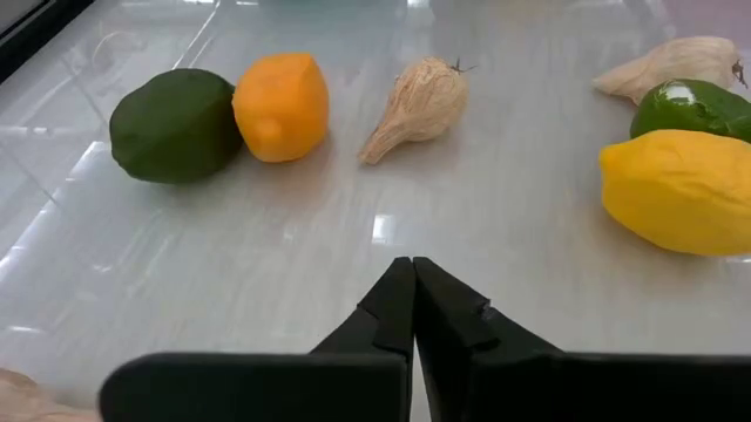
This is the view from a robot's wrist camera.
[request] I need to point straight at the garlic seen at (426,104). How much left/right, how much up/down? Roughly is fine. Use a full sentence.
[reply] To aim the arm at the garlic seen at (426,104), jog it 2cm to the right and 4cm up.
[request] Move the end effector until it points at the yellow lemon seen at (676,171) — how far in each direction, sideways and vertical? Roughly is fine. Use a full sentence.
[reply] Lining the jaws up with the yellow lemon seen at (676,171) requires a translation of 11cm to the right and 2cm up.
[request] What is the depth value of the yellow lemon seen at (676,171)? Roughly is fine. Use a full sentence.
[reply] Looking through the camera, the yellow lemon seen at (676,171) is about 15cm away.
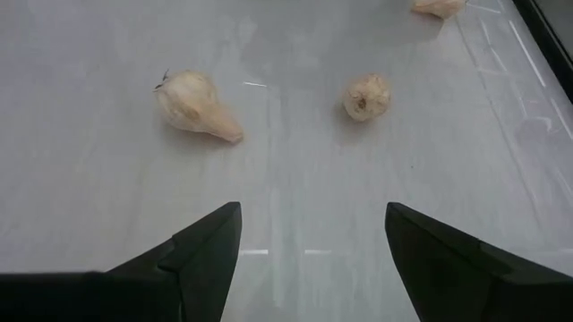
[request] I need to point straight at the garlic bulb seen at (193,111). How much left/right, how much up/down? Roughly is fine. Use a full sentence.
[reply] To aim the arm at the garlic bulb seen at (193,111), jog it 7cm to the left and 2cm up.
[request] What is the depth value of the garlic bulb seen at (193,111)? Roughly is fine. Use a full sentence.
[reply] Looking through the camera, the garlic bulb seen at (193,111) is about 20cm away.
